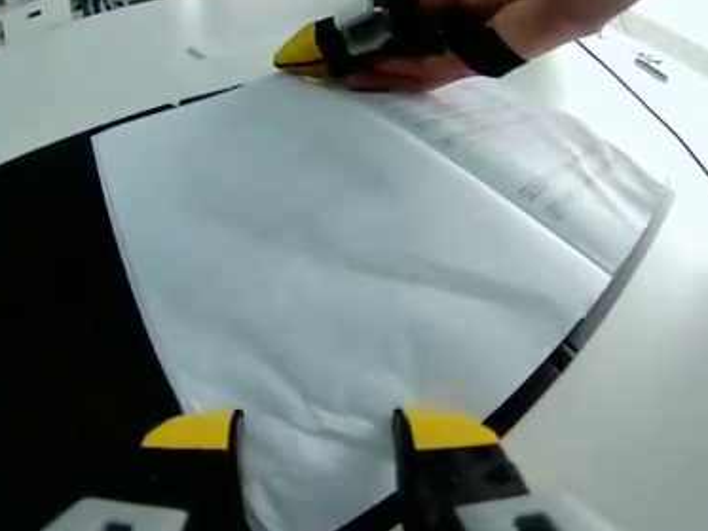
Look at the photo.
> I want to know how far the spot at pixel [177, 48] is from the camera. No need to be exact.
41 centimeters
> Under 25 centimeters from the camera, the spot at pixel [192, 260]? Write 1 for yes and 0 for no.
1
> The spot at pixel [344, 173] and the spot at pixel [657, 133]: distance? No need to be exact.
42 centimeters
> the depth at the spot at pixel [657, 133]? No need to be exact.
37 centimeters
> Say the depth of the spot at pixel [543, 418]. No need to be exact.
13 centimeters
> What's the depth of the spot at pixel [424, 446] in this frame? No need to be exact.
9 centimeters
